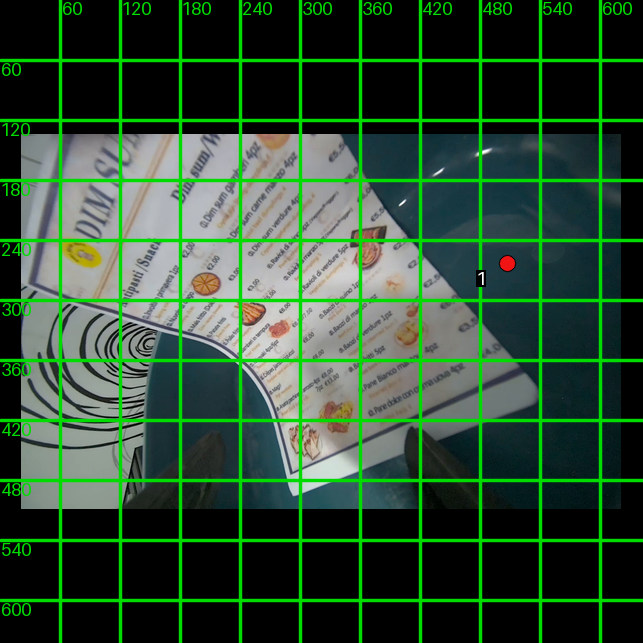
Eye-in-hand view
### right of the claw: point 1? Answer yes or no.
yes

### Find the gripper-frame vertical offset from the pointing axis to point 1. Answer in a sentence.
Offset is 70 mm up.

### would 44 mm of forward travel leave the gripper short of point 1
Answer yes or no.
no

